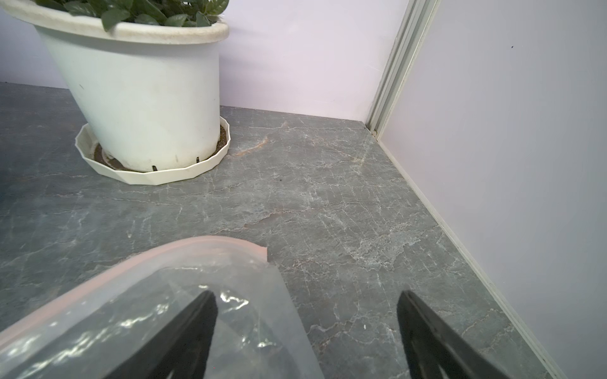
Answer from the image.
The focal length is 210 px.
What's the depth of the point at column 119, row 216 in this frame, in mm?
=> 205 millimeters.
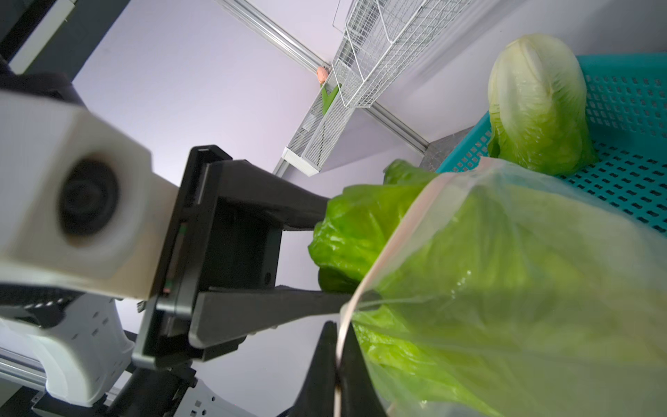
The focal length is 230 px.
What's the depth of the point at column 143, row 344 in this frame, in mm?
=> 86 millimeters.
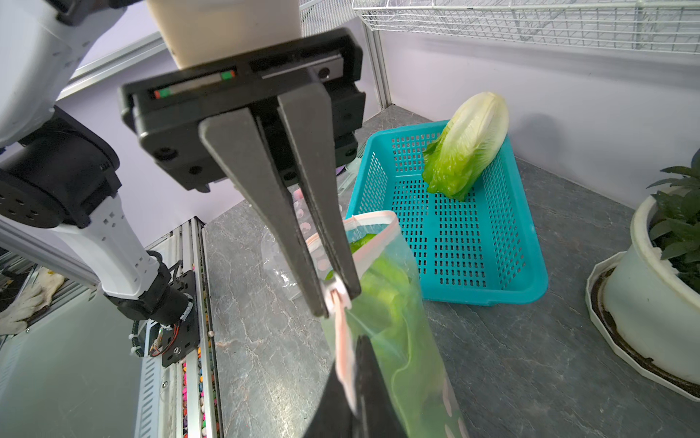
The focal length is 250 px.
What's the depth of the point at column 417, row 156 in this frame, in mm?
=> 557 millimeters.
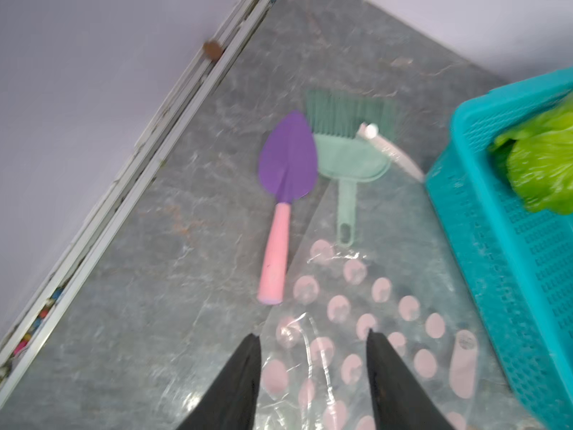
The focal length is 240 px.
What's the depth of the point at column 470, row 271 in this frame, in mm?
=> 258 millimeters.
